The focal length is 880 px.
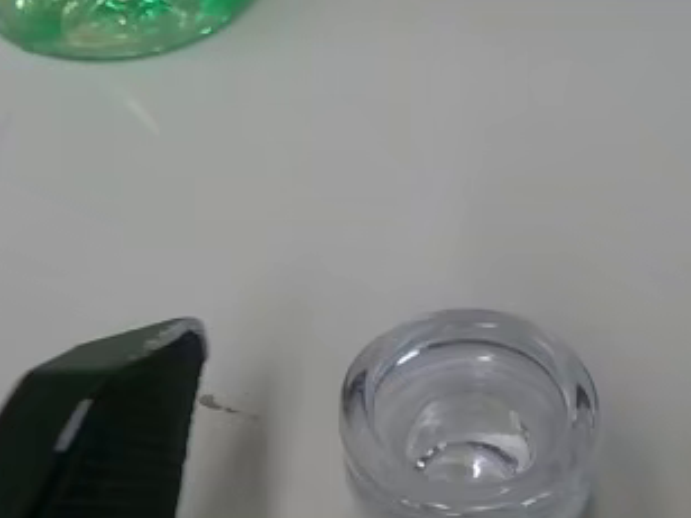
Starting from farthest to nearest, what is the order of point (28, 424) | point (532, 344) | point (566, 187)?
point (566, 187)
point (532, 344)
point (28, 424)

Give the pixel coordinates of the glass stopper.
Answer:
[467,445]

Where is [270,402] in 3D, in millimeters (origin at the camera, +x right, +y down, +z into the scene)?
(-11, 20, 126)

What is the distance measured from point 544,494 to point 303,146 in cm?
8.8

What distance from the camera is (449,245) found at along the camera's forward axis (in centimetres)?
14.8

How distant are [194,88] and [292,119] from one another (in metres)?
0.023

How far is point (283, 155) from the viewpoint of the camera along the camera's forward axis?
166mm

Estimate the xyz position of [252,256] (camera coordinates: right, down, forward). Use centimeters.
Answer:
(-1.5, 0.0, 14.8)

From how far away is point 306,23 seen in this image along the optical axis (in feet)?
0.642

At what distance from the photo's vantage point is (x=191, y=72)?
0.185 metres

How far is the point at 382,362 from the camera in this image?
11.6 centimetres

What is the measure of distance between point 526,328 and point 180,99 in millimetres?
94

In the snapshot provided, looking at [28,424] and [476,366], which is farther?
[476,366]

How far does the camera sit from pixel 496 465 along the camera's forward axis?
11.4 centimetres

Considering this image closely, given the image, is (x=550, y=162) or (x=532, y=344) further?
(x=550, y=162)

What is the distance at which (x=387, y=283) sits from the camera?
142 millimetres

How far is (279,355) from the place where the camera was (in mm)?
132
